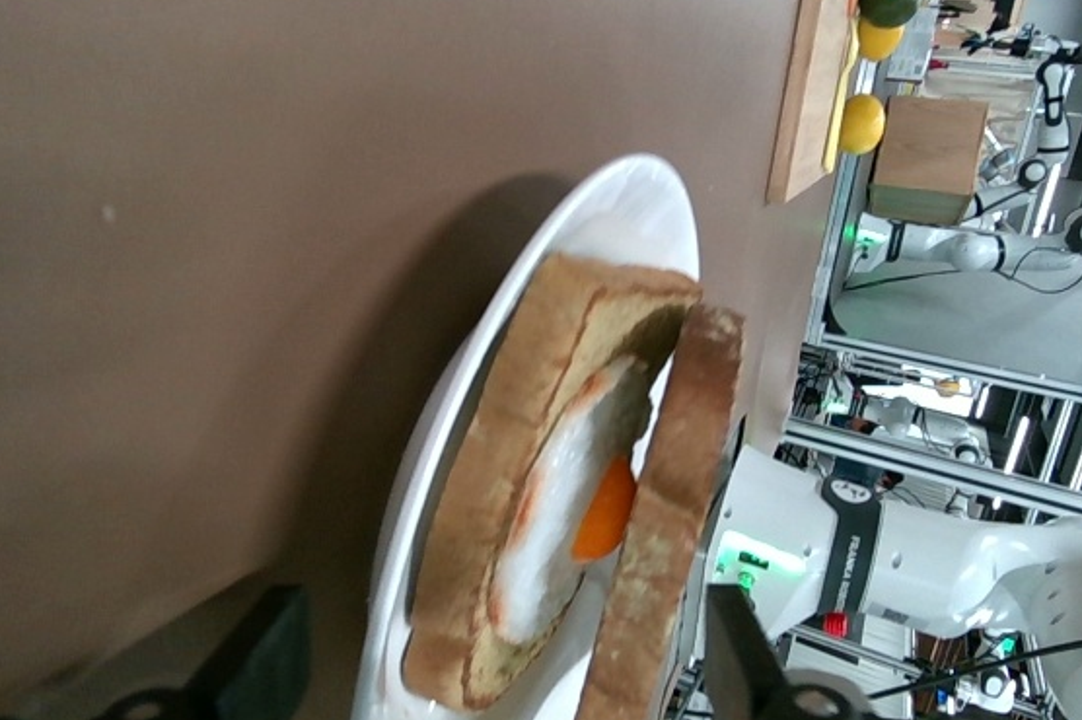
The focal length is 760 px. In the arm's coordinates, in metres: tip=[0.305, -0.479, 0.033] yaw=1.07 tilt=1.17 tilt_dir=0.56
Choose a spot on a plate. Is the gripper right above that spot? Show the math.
Plate: at (629, 215)
Where the gripper would land: (378, 554)
Gap right in the picture ≈ 0.102 m
Gap up in the picture ≈ 0.048 m
Picture right, in the arm's axes = (cos(yaw), sin(yaw)) = (cos(1.07), sin(1.07)) = (0.480, 0.877)
Picture up, in the arm's axes = (-sin(yaw), cos(yaw)) = (-0.877, 0.480)
Move = gap right × picture right + gap up × picture up = 0.102 × (0.480, 0.877) + 0.048 × (-0.877, 0.480) = (0.007, 0.112) m
Target = tip + move = (0.305, -0.479) + (0.007, 0.112) = (0.312, -0.367) m
Length of the move = √(0.007² + 0.112²) = 0.112 m
Lined up (within 0.02 m)? 0.112 ≥ 0.02, so no
